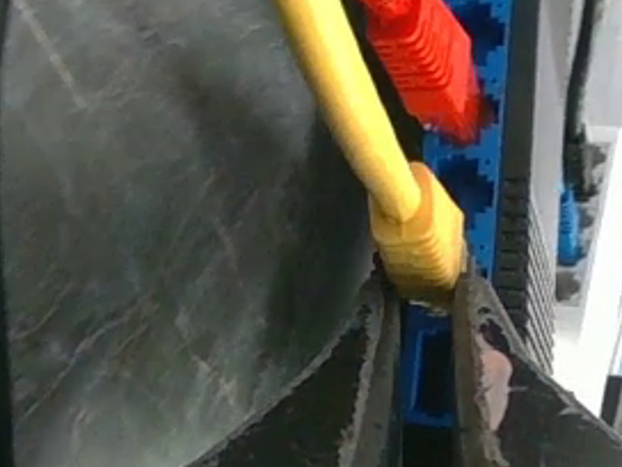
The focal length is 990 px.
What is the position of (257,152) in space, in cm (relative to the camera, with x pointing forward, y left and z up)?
(15.7, 0.8, 1.3)

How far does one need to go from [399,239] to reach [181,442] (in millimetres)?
45

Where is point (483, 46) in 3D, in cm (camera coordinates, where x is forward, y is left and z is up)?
(16.8, -3.0, 3.2)

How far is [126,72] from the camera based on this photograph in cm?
12.5

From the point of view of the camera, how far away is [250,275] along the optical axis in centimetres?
15.9

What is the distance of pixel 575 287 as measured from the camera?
0.337 meters

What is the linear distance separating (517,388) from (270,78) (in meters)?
0.077

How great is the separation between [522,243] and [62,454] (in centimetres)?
8.1

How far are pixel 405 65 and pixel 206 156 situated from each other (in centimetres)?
3.1

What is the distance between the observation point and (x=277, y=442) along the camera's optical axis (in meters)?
0.088

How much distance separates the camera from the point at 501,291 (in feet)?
0.541

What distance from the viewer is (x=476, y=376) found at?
102 millimetres

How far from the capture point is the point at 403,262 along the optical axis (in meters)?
0.132

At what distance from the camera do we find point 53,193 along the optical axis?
4.55 inches

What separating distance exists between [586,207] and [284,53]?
0.716 ft

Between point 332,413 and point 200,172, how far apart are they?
0.057 metres

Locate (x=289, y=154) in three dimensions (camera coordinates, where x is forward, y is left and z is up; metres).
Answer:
(0.167, 0.003, 0.013)

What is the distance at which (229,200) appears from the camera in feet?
0.497
